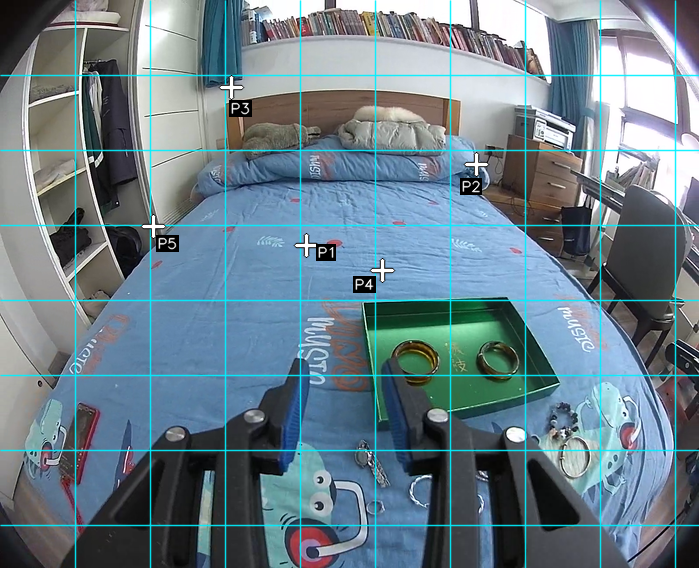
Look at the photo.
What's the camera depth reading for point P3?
The camera sees point P3 at a depth of 1.301 m.
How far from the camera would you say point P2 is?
Point P2 has a depth from the camera of 1.214 m.
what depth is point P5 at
The camera is separated from point P5 by 1.170 m.
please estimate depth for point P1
Point P1 is at a depth of 0.703 m.
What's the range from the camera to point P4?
From the lens, point P4 is about 0.611 m away.
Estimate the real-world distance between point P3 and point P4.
The distance from point P3 to point P4 is 1.755 m.
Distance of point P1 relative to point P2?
The distance from point P2 to point P1 is 1.121 m.
